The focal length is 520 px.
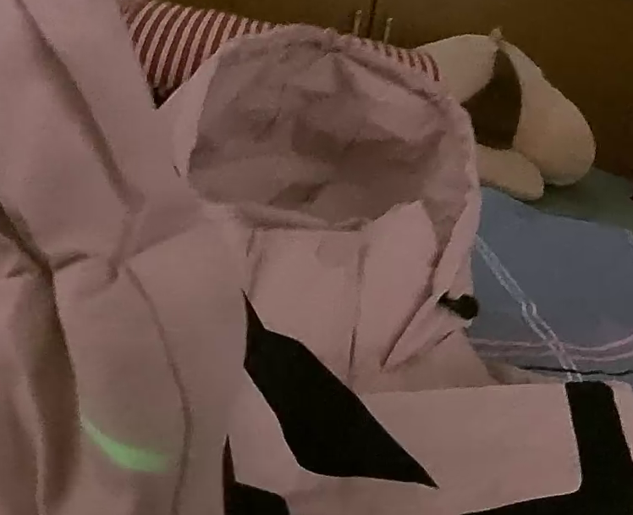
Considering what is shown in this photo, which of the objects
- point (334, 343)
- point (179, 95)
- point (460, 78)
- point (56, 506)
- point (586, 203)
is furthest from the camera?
point (586, 203)

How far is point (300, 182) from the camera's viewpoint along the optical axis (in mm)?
508

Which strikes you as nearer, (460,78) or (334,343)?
(334,343)

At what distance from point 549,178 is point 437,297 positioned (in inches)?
23.74

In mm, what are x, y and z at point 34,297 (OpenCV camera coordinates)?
(-36, 5, 61)

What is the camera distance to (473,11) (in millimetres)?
1000

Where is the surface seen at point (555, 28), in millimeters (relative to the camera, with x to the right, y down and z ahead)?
(568, -523, 1024)

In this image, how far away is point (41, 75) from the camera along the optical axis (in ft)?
0.208

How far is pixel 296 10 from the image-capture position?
969 mm

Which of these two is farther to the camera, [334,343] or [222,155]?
[222,155]

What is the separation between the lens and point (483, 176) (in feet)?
2.364

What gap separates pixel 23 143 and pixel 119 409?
38mm

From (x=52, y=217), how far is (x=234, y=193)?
0.377 metres

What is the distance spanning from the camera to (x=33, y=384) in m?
0.058

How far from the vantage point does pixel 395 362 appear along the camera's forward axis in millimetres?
296

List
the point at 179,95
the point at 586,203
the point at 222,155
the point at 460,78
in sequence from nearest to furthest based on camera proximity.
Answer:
the point at 179,95 < the point at 222,155 < the point at 460,78 < the point at 586,203

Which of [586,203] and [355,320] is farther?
[586,203]

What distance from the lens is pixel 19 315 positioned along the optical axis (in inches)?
2.33

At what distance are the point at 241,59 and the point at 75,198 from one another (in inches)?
13.66

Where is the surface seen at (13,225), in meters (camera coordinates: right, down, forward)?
(-0.040, -0.005, 0.062)

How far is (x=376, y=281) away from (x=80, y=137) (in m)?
0.257

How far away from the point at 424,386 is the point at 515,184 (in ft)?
1.733

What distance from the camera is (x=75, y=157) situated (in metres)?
0.063
